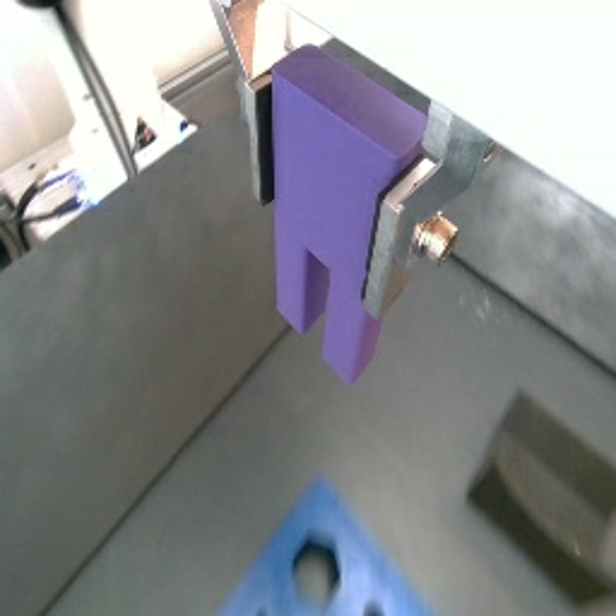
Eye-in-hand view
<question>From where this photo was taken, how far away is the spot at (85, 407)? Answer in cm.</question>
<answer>In camera coordinates, the spot at (85, 407) has a depth of 35.8 centimeters.</answer>
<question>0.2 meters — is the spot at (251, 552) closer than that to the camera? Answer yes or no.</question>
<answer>No</answer>
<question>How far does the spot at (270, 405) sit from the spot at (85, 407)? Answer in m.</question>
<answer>In the real scene, the spot at (85, 407) and the spot at (270, 405) are separated by 0.192 meters, point to point.</answer>
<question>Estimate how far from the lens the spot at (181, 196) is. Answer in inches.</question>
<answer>The depth of the spot at (181, 196) is 16.1 inches.</answer>
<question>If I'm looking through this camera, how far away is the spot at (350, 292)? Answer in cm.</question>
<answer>The range from the camera to the spot at (350, 292) is 15.4 centimeters.</answer>
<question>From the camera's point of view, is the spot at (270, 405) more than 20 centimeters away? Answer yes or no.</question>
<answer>Yes</answer>
